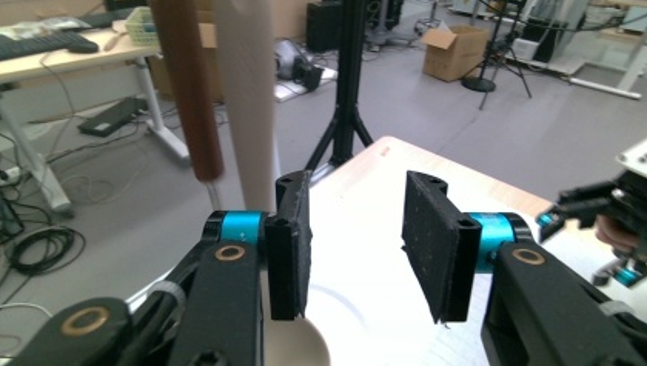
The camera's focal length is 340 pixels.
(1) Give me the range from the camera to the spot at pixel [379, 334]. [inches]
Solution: 17.1
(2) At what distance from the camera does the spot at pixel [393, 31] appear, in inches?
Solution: 152.4
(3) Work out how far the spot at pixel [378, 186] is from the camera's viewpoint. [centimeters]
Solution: 67.5
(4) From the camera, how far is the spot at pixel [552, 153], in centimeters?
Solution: 201.1
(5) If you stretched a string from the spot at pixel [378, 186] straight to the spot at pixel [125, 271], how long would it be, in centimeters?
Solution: 104.5
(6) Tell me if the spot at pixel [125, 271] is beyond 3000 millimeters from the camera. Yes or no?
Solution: no
